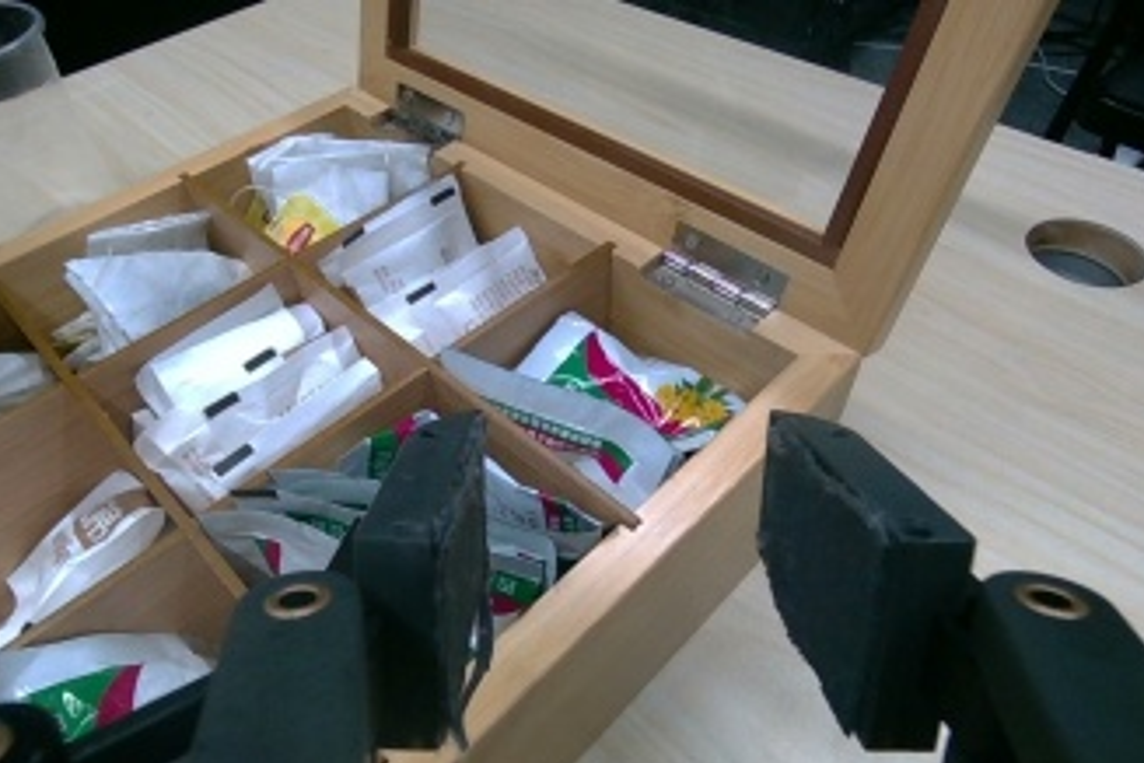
Does the width of the hinge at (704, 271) fall short of 4 centimeters? Return a boolean. Answer: true
Looking at the frame, which way is the lid from the hinge, up or down? Answer: up
